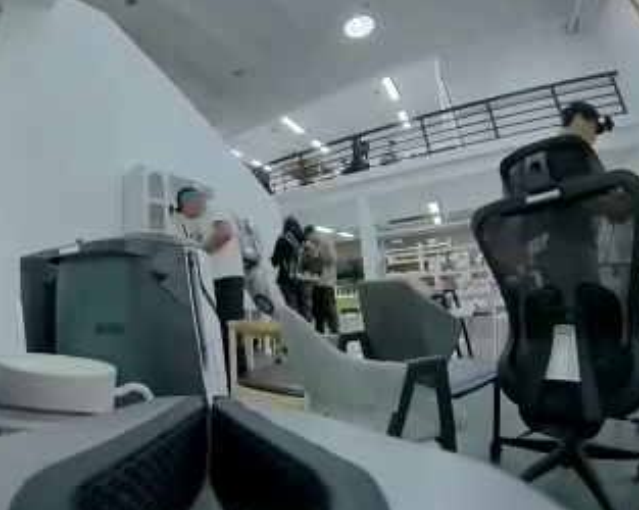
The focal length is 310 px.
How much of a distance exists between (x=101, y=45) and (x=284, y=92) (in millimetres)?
4615

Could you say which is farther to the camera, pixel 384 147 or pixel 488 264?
pixel 384 147

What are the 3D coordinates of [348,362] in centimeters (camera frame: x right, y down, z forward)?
(7.4, 25.1, 73.6)

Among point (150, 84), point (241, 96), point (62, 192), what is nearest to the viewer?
point (62, 192)

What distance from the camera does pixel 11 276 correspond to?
0.79 meters

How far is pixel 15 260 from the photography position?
0.81 m

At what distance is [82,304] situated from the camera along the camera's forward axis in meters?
0.89

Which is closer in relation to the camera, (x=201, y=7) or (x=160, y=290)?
(x=160, y=290)

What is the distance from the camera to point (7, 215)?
0.79 m

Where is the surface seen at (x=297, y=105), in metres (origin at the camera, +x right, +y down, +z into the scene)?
(-0.344, -3.195, 6.307)

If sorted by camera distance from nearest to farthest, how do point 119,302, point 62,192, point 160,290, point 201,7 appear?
point 119,302 < point 160,290 < point 62,192 < point 201,7

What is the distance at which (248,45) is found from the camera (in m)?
5.42

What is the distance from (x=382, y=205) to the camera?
611.0 centimetres

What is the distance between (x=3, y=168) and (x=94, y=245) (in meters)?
0.59

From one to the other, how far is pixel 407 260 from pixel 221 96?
5.45 metres

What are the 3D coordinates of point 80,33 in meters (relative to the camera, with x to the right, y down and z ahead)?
(-2.052, -2.156, 1.904)

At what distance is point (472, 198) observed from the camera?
5.81 metres

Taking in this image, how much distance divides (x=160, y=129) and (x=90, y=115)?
2.768 ft

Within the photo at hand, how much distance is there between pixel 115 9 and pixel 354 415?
643.0cm

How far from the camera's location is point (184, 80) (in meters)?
5.74

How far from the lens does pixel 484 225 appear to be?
3.231 feet

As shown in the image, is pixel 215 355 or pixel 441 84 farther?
pixel 441 84

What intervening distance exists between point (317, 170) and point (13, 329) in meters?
6.40
